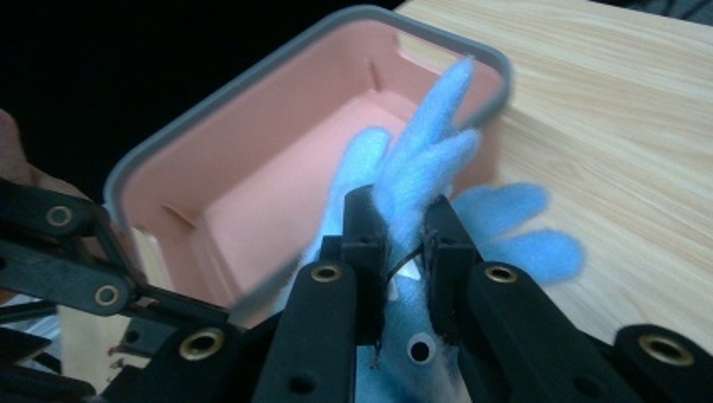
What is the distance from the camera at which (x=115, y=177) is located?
11.31 inches

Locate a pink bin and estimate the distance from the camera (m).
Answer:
[254,160], 0.355 m

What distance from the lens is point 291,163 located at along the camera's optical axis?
356mm

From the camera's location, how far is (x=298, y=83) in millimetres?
339

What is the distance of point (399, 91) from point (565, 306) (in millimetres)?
236

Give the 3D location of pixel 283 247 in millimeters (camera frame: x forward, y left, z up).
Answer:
(302, 60, -39)

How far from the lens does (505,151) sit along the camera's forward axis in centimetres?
29.4

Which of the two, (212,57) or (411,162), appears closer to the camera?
(411,162)

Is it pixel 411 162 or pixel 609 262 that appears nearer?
pixel 411 162

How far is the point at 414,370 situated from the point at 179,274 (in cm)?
24.2

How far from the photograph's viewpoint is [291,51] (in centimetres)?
32.2

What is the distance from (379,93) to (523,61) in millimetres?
141

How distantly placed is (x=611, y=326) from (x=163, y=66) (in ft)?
1.729

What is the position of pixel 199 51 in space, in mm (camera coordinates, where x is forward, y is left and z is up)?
(476, 205, 197)

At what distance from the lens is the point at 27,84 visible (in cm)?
40.0

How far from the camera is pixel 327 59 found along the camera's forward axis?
34.2 cm

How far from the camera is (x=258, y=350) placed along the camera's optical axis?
63 millimetres

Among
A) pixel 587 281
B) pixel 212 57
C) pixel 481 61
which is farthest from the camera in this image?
pixel 212 57
